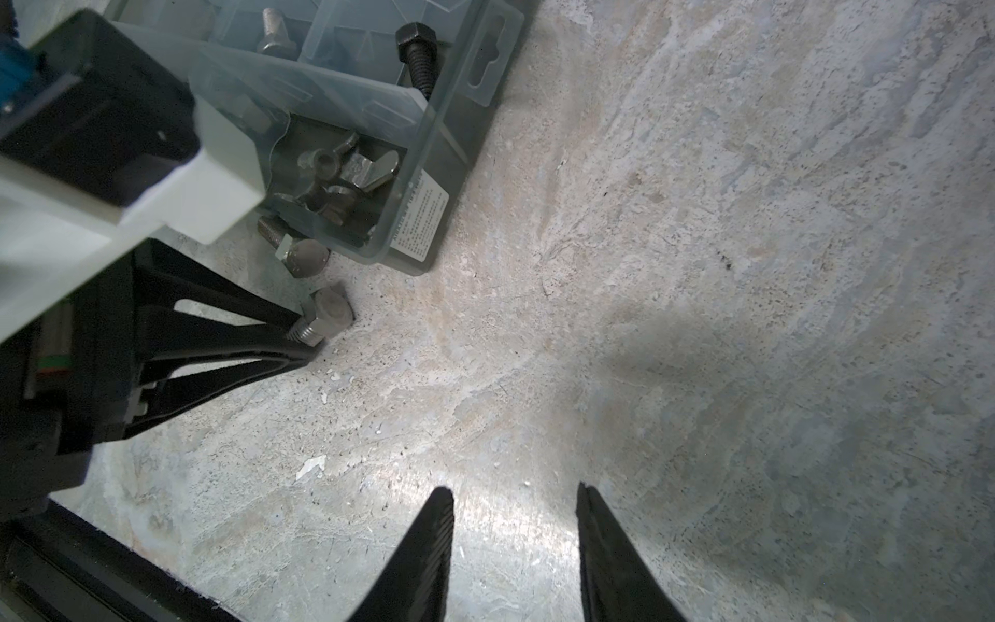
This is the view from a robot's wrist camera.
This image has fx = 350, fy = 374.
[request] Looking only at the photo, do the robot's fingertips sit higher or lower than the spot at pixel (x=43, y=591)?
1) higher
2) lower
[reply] 1) higher
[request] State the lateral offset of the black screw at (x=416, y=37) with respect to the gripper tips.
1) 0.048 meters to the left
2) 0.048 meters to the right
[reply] 1) 0.048 meters to the left
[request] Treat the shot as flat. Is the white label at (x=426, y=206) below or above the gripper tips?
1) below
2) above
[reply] 2) above
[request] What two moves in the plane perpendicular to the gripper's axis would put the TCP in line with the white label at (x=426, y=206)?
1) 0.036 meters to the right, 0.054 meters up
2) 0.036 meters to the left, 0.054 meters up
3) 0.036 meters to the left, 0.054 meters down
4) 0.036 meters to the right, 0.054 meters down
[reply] 2) 0.036 meters to the left, 0.054 meters up
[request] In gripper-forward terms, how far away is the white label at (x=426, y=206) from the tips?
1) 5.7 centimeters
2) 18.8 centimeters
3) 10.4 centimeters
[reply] 3) 10.4 centimeters
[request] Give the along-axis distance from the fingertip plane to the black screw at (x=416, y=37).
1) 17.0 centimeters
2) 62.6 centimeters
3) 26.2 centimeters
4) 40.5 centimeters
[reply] 1) 17.0 centimeters
